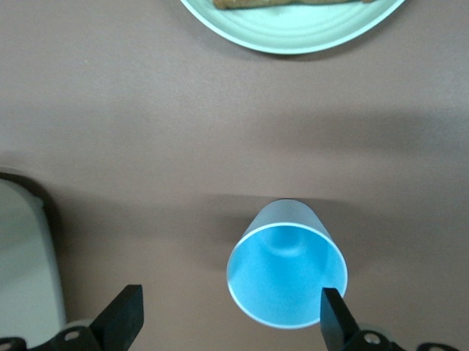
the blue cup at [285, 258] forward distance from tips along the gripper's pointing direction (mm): 111
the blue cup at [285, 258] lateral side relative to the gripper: right
